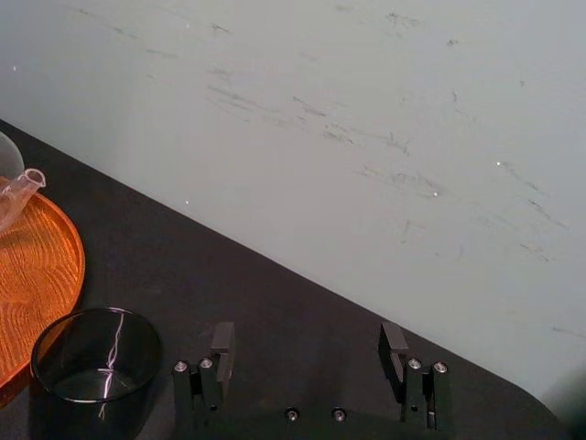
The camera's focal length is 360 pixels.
Question: What is the distance between the camera and point <142, 346>? In cm, please.
Answer: 23.6

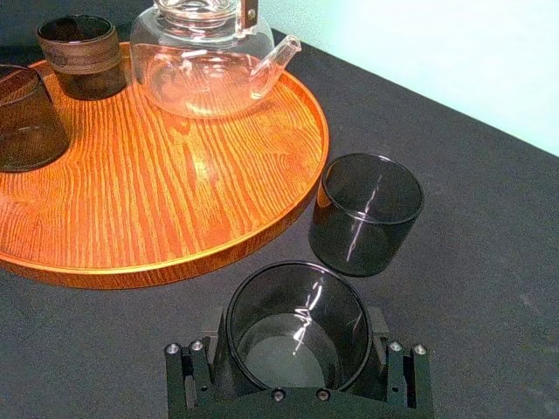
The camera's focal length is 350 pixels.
Question: What is the distance between the camera and the tray at pixel <175, 201>? In cm, please.
Answer: 27.0

